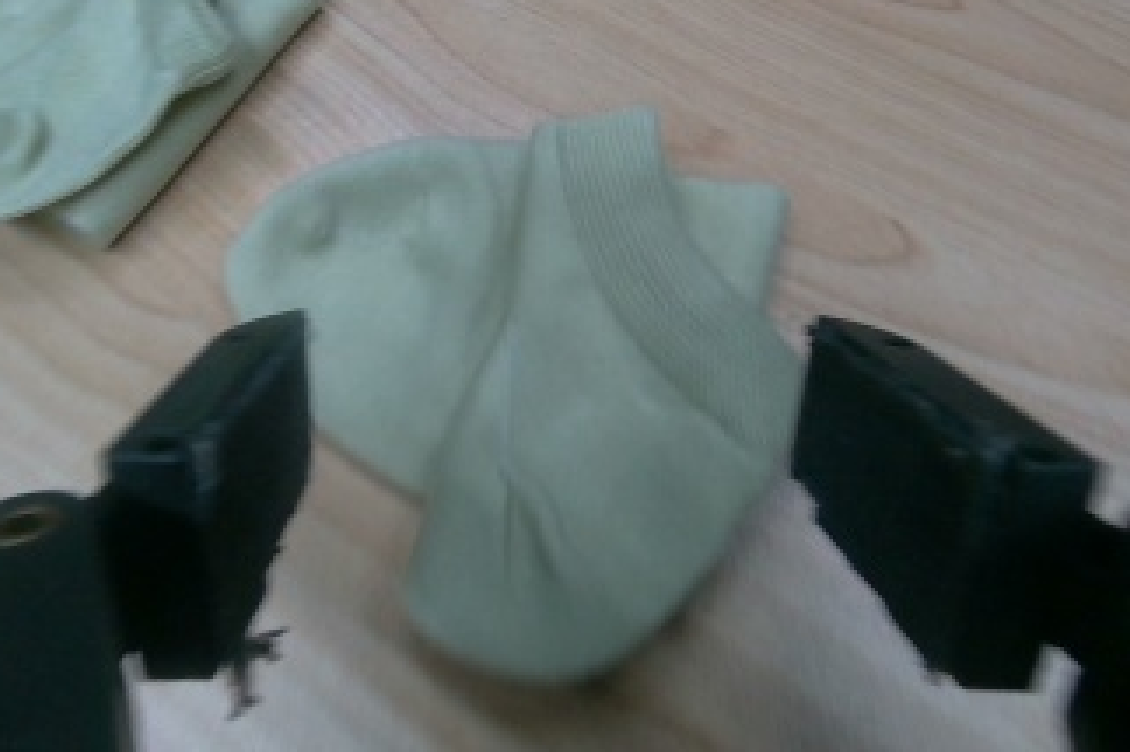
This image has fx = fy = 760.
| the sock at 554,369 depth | 12.8 cm |
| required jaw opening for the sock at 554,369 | 8.3 cm |
